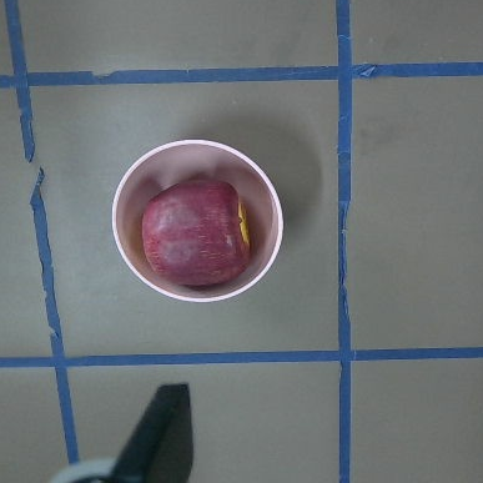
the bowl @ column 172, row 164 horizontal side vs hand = left
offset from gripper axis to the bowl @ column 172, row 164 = left 5 inches and up 2 inches
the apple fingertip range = 10 inches
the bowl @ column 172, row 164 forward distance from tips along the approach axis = 11 inches
